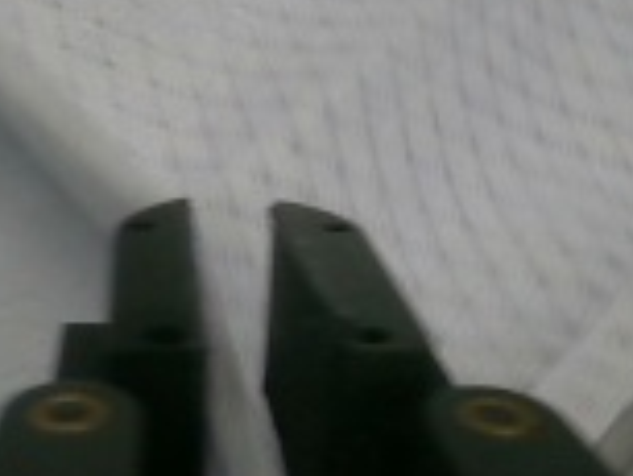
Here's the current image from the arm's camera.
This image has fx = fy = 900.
Work out whether the spot at pixel column 593, row 80 or the spot at pixel column 171, row 171 is the more distant one.
spot at pixel column 593, row 80
Work out whether the spot at pixel column 523, row 362 or the spot at pixel column 341, row 403 is the more distant one.
spot at pixel column 523, row 362
Work out whether the spot at pixel column 469, row 453 or the spot at pixel column 366, row 213 is the more distant one.
spot at pixel column 366, row 213
Depth of the spot at pixel column 68, row 97 from the viewer in centimetres? Just the number.
13.3
how far between the spot at pixel column 469, row 453 and the spot at pixel column 366, row 213
I need it in centimetres. Just the number.
7.0
If I drew a straight line from the spot at pixel column 341, row 403 to the spot at pixel column 593, row 80, how long would it be in centimetres? Just the number.
9.9
